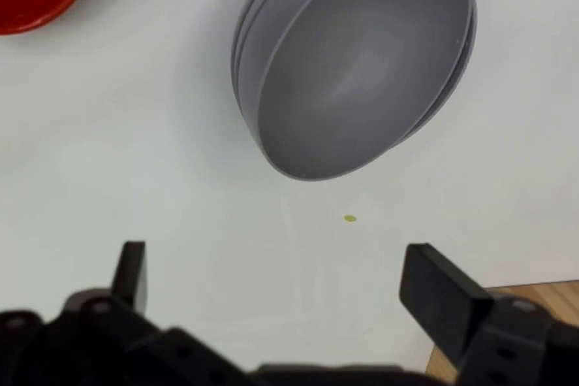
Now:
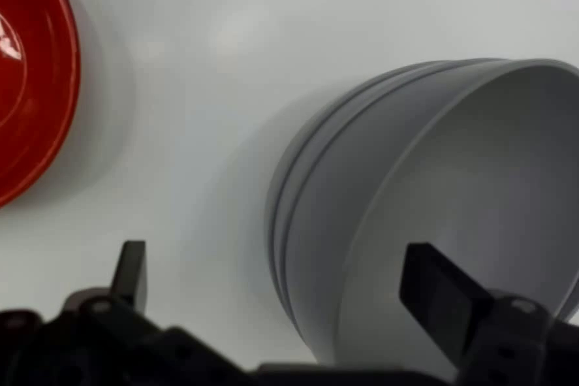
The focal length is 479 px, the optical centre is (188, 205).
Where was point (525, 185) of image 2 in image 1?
[419, 26]
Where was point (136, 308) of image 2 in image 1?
on the gripper
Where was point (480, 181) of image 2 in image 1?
[393, 21]
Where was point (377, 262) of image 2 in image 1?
[313, 80]
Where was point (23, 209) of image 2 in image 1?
[53, 24]
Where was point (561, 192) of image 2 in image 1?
[440, 33]
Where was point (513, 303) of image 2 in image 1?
on the gripper
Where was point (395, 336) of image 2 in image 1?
[314, 131]
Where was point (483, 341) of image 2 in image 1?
on the gripper
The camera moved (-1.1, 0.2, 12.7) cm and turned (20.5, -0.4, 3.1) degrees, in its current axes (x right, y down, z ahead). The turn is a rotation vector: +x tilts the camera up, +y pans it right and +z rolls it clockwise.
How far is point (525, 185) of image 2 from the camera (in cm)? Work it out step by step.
Match in image 1: (419, 26)
Lens distortion: small
Corrected for the turn = (419, 26) rotated by (-20.5, 0.4, -3.1) degrees = (402, 193)
Parallax in x = 402 - 525 = -123 px
Pixels from centre = 402 - 188 = 214 px
Depth = (focal length × move right - pixels from centre × move ahead) / parallax = (479 × (-1.1) - 214 × 12.7) / (-123) = (-526.9 - 2717.8) / (-123) = -3244.7 / (-123) = 26.4 cm
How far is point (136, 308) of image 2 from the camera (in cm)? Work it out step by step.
Match in image 1: it moves with the camera, so can't triangulate
Estimated depth ≈ 13.3 cm
